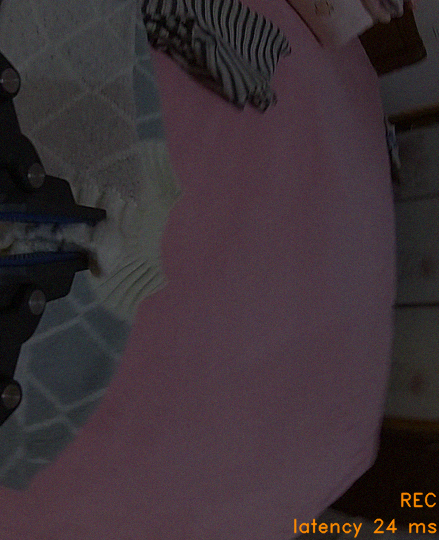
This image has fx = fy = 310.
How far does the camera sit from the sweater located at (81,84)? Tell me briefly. Somewhere near 208 mm.
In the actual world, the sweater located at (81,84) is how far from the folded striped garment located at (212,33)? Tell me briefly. I get 212 mm.
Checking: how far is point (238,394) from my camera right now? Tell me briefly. Approximately 393 mm.
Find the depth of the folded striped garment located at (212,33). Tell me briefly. 313 mm or so.
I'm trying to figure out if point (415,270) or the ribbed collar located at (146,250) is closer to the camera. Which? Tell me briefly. The ribbed collar located at (146,250), it seems.
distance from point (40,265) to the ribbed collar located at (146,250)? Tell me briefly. Around 214 mm, point to point.
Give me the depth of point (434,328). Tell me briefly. Its depth is about 1516 mm.
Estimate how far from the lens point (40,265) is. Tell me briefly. Roughly 78 mm from the viewpoint.
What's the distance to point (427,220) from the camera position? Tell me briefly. It's about 1673 mm away.
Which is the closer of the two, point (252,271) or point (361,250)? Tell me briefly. That would be point (252,271).
